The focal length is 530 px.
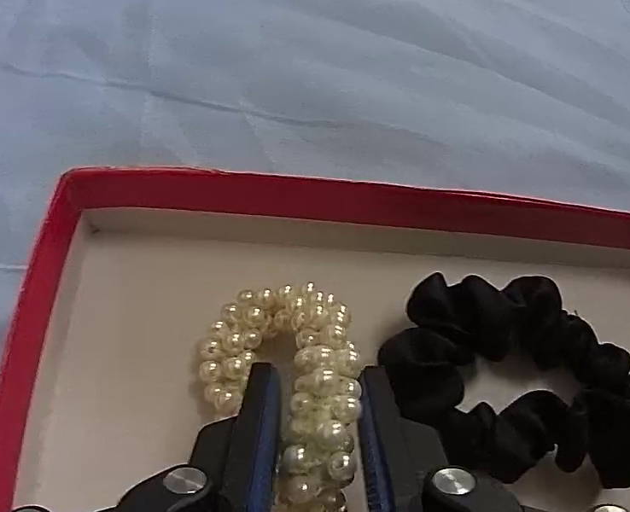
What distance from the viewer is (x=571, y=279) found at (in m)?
0.165

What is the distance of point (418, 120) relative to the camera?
19.6 centimetres

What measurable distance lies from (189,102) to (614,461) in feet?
0.619

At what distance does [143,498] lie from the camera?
0.235 feet

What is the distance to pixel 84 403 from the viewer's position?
0.439 feet

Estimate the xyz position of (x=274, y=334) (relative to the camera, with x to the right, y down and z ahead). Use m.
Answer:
(-0.011, 0.021, 0.142)

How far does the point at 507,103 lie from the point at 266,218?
0.392 feet

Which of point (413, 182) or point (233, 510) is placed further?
point (413, 182)

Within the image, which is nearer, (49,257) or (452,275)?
(49,257)

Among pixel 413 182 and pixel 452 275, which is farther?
pixel 413 182

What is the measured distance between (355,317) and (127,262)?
0.233 ft

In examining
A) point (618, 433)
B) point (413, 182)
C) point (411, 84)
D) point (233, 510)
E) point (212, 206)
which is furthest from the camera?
point (411, 84)

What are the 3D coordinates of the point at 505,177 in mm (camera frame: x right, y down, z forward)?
(72, -29, 188)

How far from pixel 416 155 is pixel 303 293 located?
0.074 metres

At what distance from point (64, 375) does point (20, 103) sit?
0.116m

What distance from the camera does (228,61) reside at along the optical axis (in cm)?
20.2

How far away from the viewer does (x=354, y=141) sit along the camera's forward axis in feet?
0.619

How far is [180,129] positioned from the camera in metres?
0.184

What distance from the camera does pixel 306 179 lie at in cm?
15.0

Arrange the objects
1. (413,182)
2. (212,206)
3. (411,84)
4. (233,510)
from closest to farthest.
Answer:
1. (233,510)
2. (212,206)
3. (413,182)
4. (411,84)

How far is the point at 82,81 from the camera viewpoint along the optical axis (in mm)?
190

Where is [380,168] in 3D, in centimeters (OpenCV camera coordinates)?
(2.3, -3.1, 18.4)

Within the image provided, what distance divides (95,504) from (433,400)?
0.309 ft
